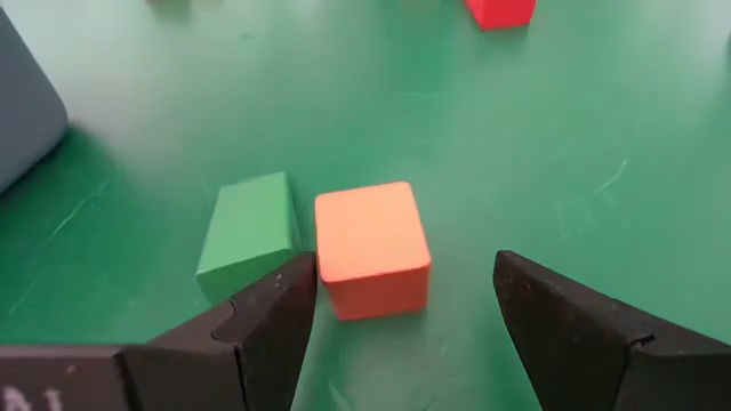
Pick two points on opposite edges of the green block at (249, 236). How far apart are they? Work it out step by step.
Physical span ≈ 2.9 cm
Opposite edges: (203, 248), (292, 226)
Span in pixels = √((292 − 203)² + (248 − 226)²) = 92 px
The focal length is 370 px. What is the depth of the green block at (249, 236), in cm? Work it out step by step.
Depth = focal length × physical span ÷ span in pixels = 370 × 2.9 ÷ 92 = 11.7 cm
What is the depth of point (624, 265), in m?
0.13
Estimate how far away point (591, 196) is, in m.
0.15
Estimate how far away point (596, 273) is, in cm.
12.7
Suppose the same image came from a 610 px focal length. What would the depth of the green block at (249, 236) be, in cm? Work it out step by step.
Depth = focal length × physical span ÷ span in pixels = 610 × 2.9 ÷ 92 = 19.2 cm
